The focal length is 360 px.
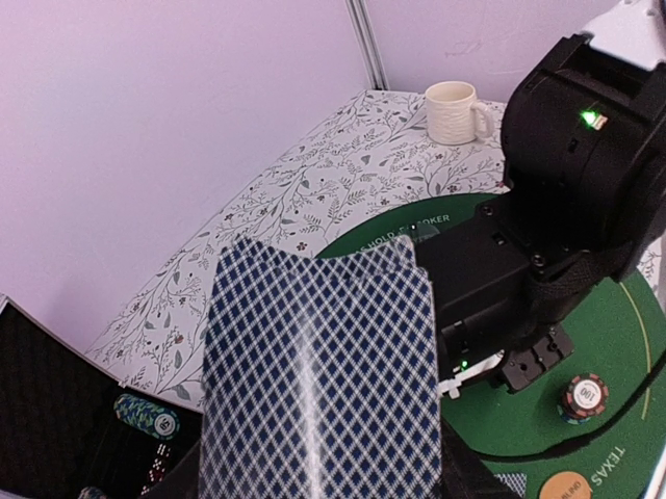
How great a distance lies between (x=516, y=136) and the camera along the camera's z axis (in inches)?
5.40

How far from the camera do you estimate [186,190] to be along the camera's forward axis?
59.8 cm

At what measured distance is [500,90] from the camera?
2.234 feet

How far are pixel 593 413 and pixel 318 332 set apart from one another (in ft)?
0.926

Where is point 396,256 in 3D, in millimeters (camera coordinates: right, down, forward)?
(19, 3, 102)

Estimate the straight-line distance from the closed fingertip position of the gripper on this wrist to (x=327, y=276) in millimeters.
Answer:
43

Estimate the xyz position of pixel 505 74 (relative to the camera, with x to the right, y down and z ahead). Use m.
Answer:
(0.377, -0.369, 0.641)

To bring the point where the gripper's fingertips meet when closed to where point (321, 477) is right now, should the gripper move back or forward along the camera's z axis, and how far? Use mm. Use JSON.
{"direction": "back", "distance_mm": 30}

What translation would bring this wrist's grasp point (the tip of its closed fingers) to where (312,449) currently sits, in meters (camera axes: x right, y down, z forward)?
(-0.004, -0.008, -0.026)

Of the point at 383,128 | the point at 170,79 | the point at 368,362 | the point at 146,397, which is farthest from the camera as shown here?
the point at 383,128

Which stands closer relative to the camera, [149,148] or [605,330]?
[605,330]

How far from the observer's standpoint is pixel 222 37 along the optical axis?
0.544 meters

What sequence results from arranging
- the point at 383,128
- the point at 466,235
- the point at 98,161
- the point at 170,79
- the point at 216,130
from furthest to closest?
the point at 383,128 > the point at 216,130 > the point at 170,79 > the point at 98,161 > the point at 466,235

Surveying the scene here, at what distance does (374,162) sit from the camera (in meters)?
0.612

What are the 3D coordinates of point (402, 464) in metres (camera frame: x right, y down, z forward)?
(0.016, 0.047, 0.066)

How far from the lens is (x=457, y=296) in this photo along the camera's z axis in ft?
0.416

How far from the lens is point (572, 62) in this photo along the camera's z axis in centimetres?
11.7

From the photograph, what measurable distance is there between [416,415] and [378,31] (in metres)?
0.901

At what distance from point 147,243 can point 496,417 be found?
1.906 feet

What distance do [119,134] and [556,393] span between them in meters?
0.667

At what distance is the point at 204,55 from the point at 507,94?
629 mm

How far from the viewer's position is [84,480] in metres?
0.302

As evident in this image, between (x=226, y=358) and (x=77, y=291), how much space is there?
0.571m

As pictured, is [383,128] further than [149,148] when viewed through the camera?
Yes

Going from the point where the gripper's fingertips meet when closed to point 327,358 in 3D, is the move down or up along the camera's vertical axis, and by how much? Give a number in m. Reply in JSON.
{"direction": "up", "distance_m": 0.025}

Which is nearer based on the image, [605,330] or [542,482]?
[542,482]

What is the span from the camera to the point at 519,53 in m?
0.583
